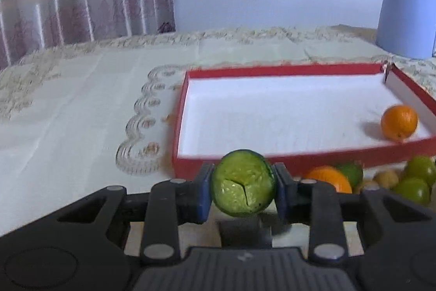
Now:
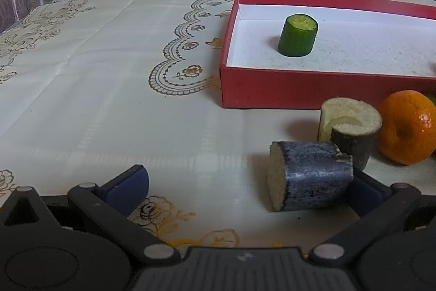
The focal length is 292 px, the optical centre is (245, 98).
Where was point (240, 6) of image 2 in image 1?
[190, 82]
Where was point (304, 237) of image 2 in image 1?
hidden
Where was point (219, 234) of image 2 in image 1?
hidden
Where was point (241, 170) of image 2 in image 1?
[194, 237]
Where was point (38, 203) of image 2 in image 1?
on the gripper
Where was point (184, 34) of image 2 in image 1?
[143, 110]
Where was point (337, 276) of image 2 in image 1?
on the gripper
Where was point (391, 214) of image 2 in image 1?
on the gripper
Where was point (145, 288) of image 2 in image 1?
on the gripper
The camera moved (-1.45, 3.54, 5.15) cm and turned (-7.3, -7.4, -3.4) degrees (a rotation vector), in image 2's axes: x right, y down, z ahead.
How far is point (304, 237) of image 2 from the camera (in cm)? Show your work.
Same point in image 1: hidden, so can't triangulate
Depth by eye ≈ 12.5 cm
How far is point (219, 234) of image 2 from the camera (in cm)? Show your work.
Same point in image 1: hidden, so can't triangulate
Depth by eye ≈ 12.7 cm
